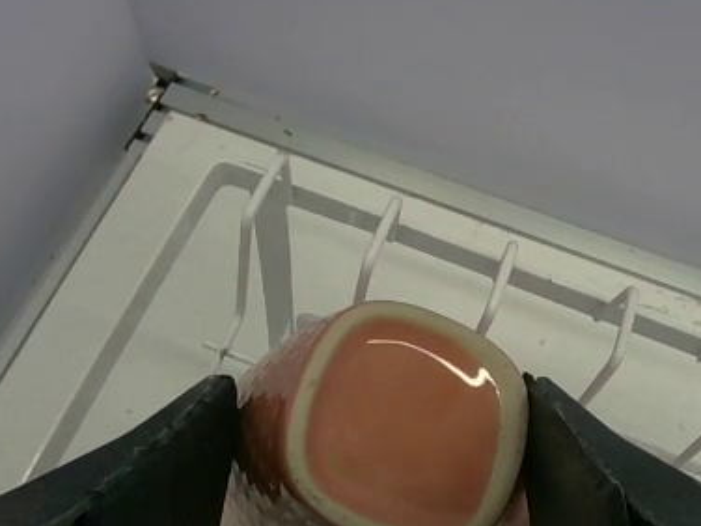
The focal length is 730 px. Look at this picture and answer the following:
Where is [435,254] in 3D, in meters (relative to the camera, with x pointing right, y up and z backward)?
(0.061, 0.006, -0.520)

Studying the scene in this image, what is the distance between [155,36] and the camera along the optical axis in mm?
564

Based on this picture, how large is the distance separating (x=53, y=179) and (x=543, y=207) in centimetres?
35.2

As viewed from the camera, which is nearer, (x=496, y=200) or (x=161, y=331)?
(x=161, y=331)

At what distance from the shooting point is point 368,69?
1.652ft

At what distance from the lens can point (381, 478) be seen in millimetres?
121

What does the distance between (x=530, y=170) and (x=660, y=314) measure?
13.9 cm

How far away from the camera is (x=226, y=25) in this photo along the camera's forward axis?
20.60 inches

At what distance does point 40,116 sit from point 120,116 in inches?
3.57

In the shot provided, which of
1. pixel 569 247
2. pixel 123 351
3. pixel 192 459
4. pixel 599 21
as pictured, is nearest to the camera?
pixel 192 459

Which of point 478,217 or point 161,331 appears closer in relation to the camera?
point 161,331

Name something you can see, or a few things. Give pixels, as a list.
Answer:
- upright prongs (506, 276)

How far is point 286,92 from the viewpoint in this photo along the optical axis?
0.557 meters

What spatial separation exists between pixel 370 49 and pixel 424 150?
0.300 ft

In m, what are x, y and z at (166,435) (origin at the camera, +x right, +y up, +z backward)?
(-0.026, -0.025, -0.105)

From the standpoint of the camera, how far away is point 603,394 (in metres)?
0.470

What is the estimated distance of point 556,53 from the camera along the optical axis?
42.7 centimetres

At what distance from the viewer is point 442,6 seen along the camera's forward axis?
0.435 meters
